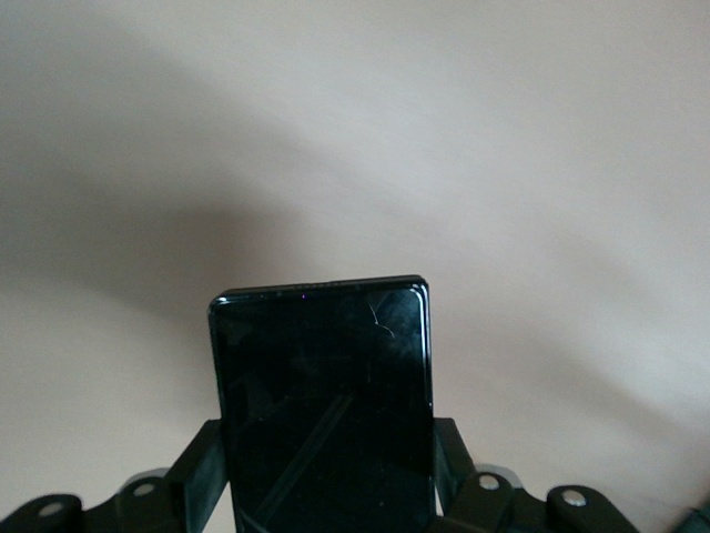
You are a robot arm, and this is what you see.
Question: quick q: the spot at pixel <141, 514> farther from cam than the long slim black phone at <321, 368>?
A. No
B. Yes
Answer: A

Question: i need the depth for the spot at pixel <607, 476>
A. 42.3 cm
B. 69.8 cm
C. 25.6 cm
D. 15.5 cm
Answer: A

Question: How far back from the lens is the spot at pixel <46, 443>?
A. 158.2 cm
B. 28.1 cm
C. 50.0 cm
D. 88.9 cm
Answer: B

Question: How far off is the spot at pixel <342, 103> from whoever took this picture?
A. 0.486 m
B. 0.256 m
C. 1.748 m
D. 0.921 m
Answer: B

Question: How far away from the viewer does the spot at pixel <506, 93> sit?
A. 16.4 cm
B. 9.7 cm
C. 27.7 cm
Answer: C

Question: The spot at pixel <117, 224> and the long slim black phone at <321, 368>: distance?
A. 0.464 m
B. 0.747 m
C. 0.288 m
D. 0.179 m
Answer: D

